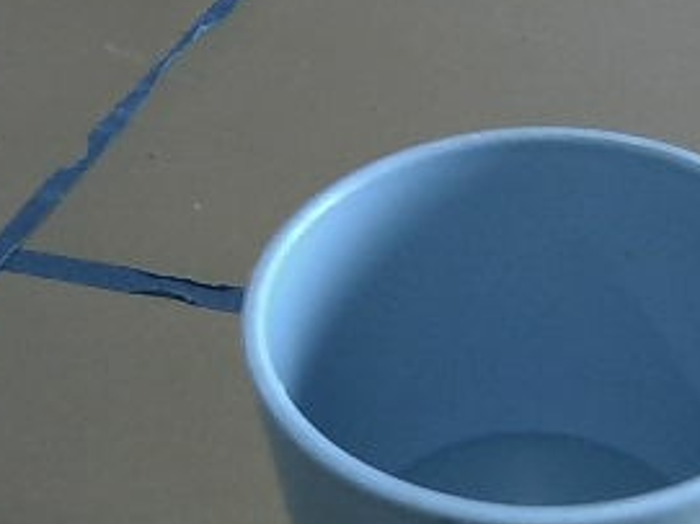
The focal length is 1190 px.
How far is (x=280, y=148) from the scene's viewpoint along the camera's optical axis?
384 millimetres

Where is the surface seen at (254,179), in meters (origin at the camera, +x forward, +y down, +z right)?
(0.372, -0.025, -0.029)

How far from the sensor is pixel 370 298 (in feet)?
0.627

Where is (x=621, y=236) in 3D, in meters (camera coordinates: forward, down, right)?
(0.189, -0.004, 0.043)

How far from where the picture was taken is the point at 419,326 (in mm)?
200

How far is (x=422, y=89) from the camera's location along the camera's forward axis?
0.406 m

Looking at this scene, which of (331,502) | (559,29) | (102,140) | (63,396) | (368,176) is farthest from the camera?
(559,29)

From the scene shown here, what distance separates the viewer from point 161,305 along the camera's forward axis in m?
0.328

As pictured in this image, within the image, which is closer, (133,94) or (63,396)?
(63,396)

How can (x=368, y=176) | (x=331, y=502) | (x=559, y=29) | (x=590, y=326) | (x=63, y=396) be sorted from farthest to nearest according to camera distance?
(x=559, y=29), (x=63, y=396), (x=590, y=326), (x=368, y=176), (x=331, y=502)

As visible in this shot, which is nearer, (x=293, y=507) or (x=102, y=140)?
(x=293, y=507)

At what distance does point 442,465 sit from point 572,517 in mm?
80

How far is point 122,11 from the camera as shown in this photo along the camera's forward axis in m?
0.466

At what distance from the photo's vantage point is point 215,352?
31.1cm

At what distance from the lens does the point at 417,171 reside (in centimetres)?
18.4

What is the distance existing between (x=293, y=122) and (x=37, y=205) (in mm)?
85

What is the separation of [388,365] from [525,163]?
41mm

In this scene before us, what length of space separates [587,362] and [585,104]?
202 mm

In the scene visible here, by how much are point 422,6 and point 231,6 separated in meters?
0.072

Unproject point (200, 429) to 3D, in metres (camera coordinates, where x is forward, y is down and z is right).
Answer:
(0.289, 0.041, -0.036)

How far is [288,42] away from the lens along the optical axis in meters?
0.439

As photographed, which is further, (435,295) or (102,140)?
(102,140)

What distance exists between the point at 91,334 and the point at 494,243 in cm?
15.7
